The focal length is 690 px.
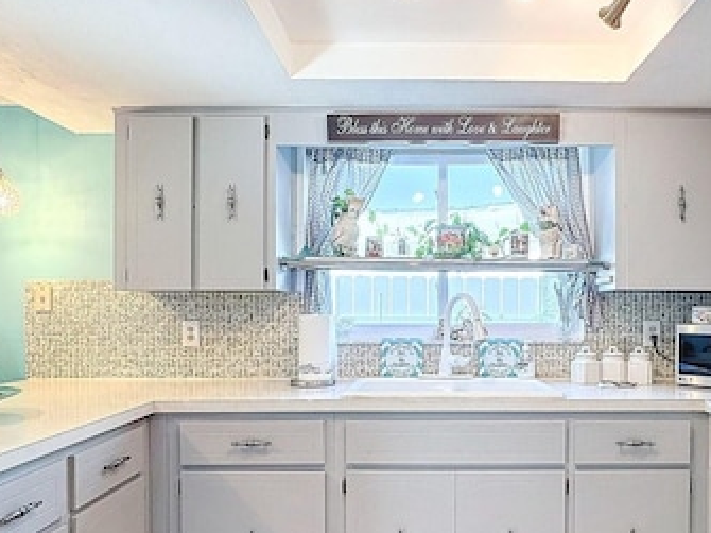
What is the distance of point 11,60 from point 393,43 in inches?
52.2

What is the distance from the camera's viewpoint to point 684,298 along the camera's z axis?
9.82 ft

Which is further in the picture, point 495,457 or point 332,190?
point 332,190

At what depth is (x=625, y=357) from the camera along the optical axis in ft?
9.68

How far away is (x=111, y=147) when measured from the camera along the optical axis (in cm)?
342

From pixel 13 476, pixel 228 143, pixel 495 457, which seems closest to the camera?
pixel 13 476

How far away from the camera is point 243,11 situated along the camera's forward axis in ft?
6.78

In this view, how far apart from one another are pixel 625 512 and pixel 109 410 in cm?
181

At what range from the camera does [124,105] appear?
2.99m

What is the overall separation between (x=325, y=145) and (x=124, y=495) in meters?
1.56

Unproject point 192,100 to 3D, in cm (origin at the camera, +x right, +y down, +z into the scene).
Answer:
(-65, -66, 291)

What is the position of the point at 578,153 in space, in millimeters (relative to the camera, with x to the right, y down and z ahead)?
(1026, -512, 3087)

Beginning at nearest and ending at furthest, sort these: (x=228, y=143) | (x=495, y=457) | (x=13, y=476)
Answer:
(x=13, y=476) < (x=495, y=457) < (x=228, y=143)

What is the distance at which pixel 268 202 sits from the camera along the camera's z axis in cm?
294

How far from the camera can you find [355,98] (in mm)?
2806

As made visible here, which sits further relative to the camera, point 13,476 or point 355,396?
point 355,396

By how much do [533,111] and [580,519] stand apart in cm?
162

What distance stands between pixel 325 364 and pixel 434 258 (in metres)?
0.66

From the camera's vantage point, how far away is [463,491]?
2.43 meters

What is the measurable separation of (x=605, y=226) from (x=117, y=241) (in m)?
2.08

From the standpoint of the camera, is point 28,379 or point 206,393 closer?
point 206,393

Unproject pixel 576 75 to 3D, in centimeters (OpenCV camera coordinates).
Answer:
(85, -72, 259)

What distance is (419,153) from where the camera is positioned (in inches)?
128
